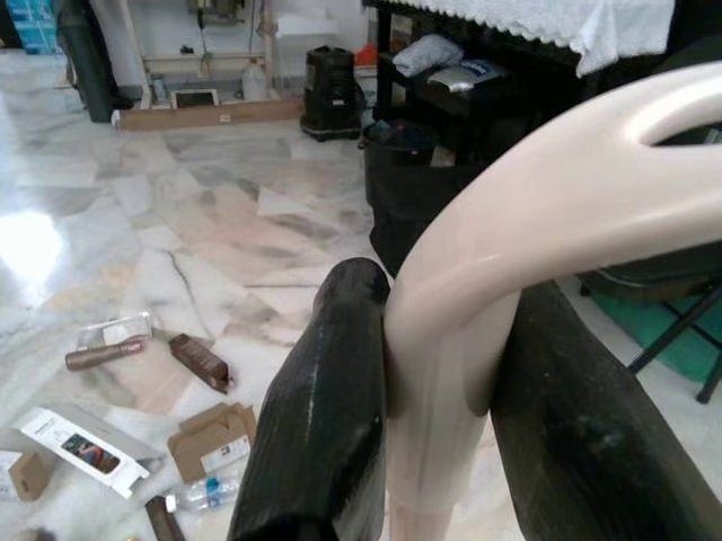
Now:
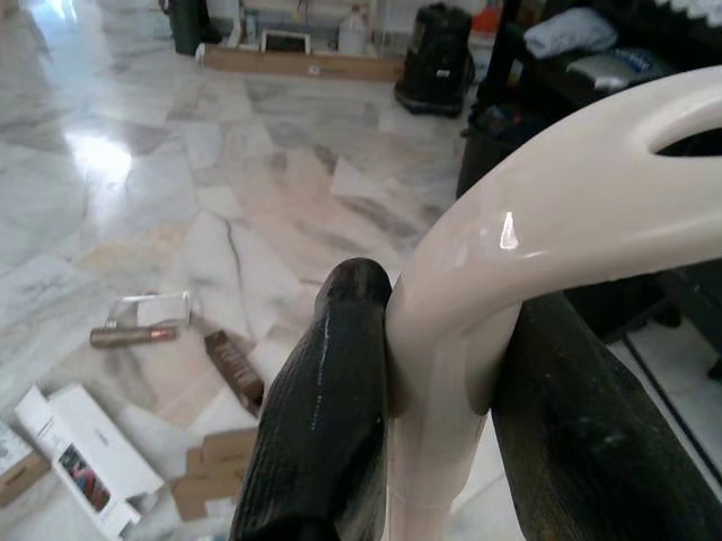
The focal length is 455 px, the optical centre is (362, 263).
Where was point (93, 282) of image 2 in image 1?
[56, 321]
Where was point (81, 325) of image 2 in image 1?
[54, 356]
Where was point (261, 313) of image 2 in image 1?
[214, 317]
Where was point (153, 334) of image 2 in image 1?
[123, 348]
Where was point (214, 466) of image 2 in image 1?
[197, 427]
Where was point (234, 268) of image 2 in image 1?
[183, 288]
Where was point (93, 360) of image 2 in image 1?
[71, 379]
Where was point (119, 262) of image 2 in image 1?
[77, 301]
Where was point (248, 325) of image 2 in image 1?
[205, 328]
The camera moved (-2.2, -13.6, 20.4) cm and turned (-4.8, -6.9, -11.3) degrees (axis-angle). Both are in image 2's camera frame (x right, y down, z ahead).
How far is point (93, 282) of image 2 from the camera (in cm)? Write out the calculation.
Same point in image 1: (56, 321)
Lens distortion: small
Without the rotation = (56, 321) rotated by (4.8, 6.9, 11.3) degrees = (129, 229)
Parallax in y = 229 - 282 = -53 px
Pixels from centre = 229 - 263 = -34 px
Depth = (focal length · move down - pixels from centre · move ahead) / parallax = (455 · (-13.6) - (-34) · 20.4) / (-53) = (-6188 - (-693.6)) / (-53) = -5494.4 / (-53) = 103.7 cm
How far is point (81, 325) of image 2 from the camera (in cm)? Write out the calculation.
Same point in image 1: (54, 356)
Lens distortion: small
Without the rotation = (54, 356) rotated by (4.8, 6.9, 11.3) degrees = (123, 260)
Parallax in y = 260 - 325 = -65 px
Pixels from centre = 260 - 263 = -3 px
Depth = (focal length · move down - pixels from centre · move ahead) / parallax = (455 · (-13.6) - (-3) · 20.4) / (-65) = (-6188 - (-61.2)) / (-65) = -6126.8 / (-65) = 94.3 cm
